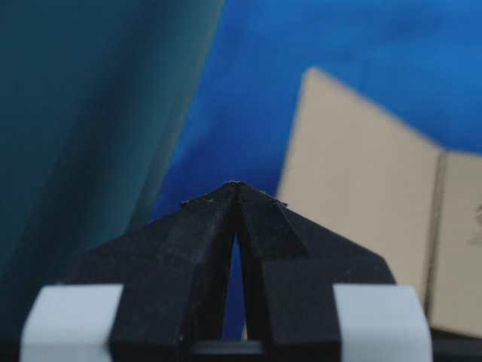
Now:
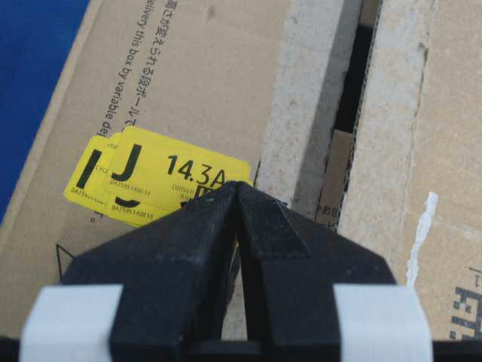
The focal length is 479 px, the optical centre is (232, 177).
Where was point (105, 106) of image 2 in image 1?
out of view
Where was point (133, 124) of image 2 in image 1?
out of view
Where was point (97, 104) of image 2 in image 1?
out of view
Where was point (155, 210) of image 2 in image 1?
out of view
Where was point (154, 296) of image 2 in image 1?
on the gripper
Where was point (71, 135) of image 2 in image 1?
out of view
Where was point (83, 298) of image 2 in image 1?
on the gripper
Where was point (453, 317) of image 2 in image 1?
out of view
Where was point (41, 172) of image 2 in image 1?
out of view
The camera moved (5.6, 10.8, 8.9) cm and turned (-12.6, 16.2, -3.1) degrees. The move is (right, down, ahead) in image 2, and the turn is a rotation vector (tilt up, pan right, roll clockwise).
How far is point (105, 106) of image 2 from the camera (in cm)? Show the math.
Match in image 1: out of view, so can't triangulate
Depth ≈ 19.4 cm
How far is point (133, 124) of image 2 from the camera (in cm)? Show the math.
Match in image 1: out of view, so can't triangulate
Depth ≈ 19.4 cm
